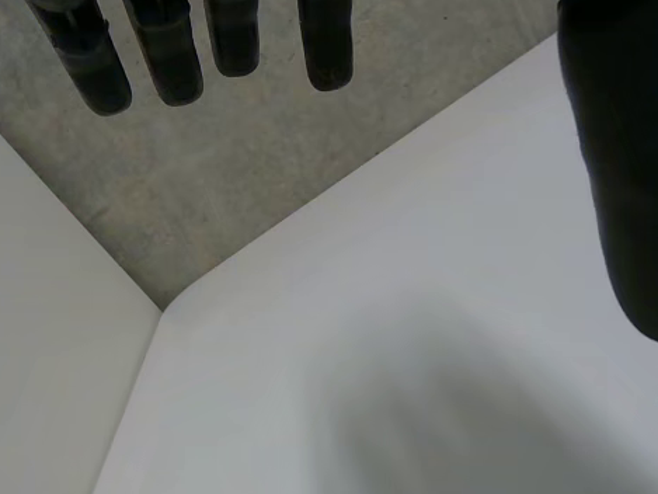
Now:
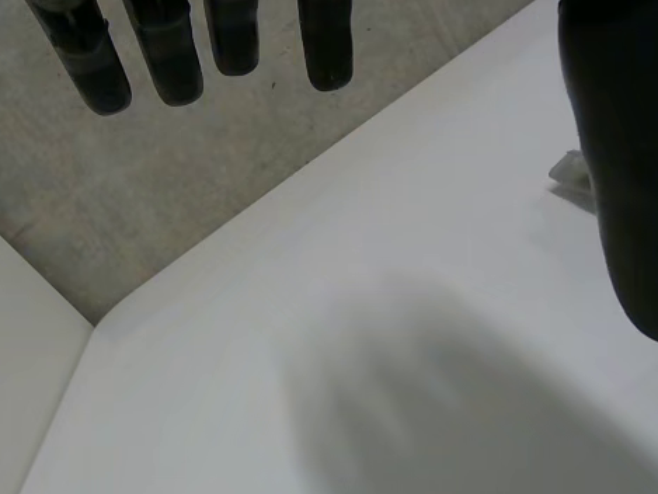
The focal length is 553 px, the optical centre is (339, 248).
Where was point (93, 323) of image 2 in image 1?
[161, 308]
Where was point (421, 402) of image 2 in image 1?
[535, 404]
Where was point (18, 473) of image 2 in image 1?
[98, 451]
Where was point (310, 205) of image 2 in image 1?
[385, 197]
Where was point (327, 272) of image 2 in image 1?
[412, 266]
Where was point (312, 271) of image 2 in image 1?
[394, 264]
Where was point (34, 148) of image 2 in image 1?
[111, 134]
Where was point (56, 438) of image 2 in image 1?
[133, 419]
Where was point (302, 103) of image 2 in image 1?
[373, 93]
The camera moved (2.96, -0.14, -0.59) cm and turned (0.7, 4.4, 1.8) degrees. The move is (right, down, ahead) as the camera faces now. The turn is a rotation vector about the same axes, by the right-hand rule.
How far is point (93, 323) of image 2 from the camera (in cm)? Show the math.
In image 1: (161, 308)
Lens distortion: small
Corrected for the turn = (161, 308) rotated by (-0.7, -4.4, -1.8) degrees = (115, 323)
Disparity in x = 115 − 93 = 22 px
Pixels from centre = 115 − 339 = -224 px
Depth = (focal length × move right − pixels from centre × move ahead) ÷ disparity = (553 × 2.96 − (-224) × (-0.59)) ÷ 22 = (1636.88 − 132.16) ÷ 22 = 1504.72 ÷ 22 = 68.4 cm
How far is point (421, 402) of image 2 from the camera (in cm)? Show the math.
In image 1: (535, 404)
Lens distortion: small
Corrected for the turn = (535, 404) rotated by (-0.7, -4.4, -1.8) degrees = (494, 402)
Disparity in x = 494 − 421 = 73 px
Pixels from centre = 494 − 339 = 155 px
Depth = (focal length × move right − pixels from centre × move ahead) ÷ disparity = (553 × 2.96 − 155 × (-0.59)) ÷ 73 = (1636.88 − (-91.45)) ÷ 73 = 1728.33 ÷ 73 = 23.7 cm
